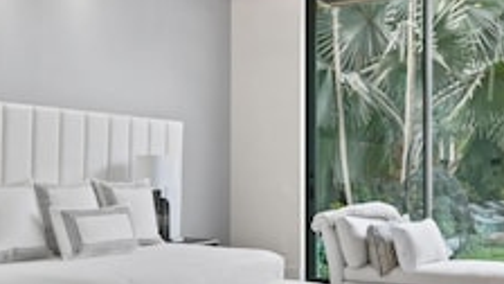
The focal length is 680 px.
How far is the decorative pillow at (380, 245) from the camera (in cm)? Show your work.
Opposite edges: (374, 223), (386, 275)
Physical span: about 39.0 cm
Span in the image = sqrt((386 - 374)^2 + (275 - 223)^2) = 53 px
Distance = focal length * physical span / span in the image = 680 * 39.0 / 53 = 500.4 cm
